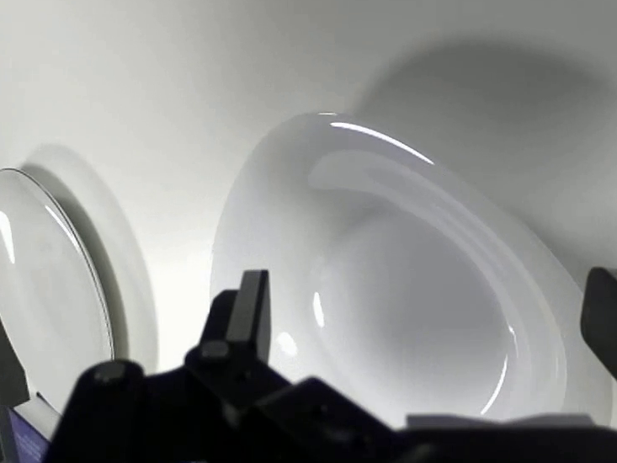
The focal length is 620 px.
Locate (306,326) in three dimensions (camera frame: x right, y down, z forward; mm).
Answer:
(-1, 54, 353)

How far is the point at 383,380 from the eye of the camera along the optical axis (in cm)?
32.5

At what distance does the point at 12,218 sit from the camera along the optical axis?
559mm

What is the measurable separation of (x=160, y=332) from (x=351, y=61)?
273 millimetres

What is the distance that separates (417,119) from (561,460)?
201 mm

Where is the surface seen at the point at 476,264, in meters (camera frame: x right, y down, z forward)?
(0.074, 0.015, 0.270)

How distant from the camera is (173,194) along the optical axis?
41.5 centimetres

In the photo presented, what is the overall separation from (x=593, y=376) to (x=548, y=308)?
3.2cm

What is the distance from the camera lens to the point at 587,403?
253 mm

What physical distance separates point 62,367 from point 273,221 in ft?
1.097

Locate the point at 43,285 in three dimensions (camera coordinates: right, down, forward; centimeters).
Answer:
(-24.2, 5.0, 56.7)

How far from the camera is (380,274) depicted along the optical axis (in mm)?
308

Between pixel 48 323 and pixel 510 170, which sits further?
pixel 48 323

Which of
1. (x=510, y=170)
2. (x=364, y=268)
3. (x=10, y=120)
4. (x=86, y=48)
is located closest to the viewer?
(x=510, y=170)

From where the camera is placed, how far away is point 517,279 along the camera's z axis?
0.848 feet

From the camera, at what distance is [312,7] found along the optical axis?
0.298 metres

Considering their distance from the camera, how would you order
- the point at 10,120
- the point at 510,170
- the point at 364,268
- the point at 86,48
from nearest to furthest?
the point at 510,170 → the point at 364,268 → the point at 86,48 → the point at 10,120

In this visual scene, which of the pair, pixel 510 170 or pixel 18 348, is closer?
pixel 510 170

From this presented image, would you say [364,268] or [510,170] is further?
[364,268]

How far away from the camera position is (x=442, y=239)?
0.913 ft

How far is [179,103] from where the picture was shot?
38.8cm

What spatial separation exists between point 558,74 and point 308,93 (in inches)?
5.00

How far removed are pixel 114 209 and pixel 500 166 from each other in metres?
0.315
